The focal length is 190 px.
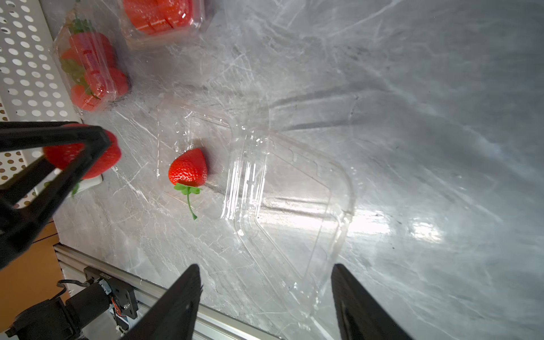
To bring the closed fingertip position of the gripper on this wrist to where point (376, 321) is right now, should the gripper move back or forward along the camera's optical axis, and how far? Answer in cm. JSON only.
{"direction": "back", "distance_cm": 3.4}

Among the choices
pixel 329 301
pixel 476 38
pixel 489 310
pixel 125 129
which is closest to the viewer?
pixel 476 38

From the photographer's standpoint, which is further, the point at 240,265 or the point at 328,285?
the point at 240,265

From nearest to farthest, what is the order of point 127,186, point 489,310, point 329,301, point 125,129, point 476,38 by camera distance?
point 476,38 → point 489,310 → point 329,301 → point 125,129 → point 127,186

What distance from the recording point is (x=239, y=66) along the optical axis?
0.594 feet

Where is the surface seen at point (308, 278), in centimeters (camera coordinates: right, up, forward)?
(4.3, -10.7, 19.4)

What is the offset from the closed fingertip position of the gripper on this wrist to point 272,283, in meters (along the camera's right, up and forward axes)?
(0.006, -0.075, 0.122)

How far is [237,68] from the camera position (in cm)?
18.2

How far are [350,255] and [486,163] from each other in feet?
0.361

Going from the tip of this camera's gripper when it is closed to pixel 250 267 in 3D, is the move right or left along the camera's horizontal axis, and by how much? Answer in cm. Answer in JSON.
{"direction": "left", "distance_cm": 2.0}

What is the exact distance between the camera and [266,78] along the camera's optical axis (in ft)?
0.562

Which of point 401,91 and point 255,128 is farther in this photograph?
point 255,128

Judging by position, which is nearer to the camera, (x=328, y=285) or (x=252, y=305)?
(x=328, y=285)

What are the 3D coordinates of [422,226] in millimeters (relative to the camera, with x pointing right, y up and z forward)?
(115, -42, 141)

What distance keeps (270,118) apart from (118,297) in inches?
19.52

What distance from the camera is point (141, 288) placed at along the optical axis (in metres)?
0.368

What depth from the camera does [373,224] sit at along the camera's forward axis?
15.6 cm

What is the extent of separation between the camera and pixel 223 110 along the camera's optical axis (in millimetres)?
199

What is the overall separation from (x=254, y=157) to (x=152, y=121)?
158mm

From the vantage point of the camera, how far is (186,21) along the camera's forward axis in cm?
16.6

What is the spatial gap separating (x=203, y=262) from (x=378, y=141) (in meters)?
0.253

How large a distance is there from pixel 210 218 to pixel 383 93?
0.710 ft

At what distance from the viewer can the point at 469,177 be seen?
4.88 inches

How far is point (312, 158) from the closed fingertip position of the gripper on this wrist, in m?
0.100

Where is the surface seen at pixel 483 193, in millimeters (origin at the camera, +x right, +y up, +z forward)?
(140, -17, 122)

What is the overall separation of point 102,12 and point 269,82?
0.269 m

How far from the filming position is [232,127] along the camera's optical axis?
0.650ft
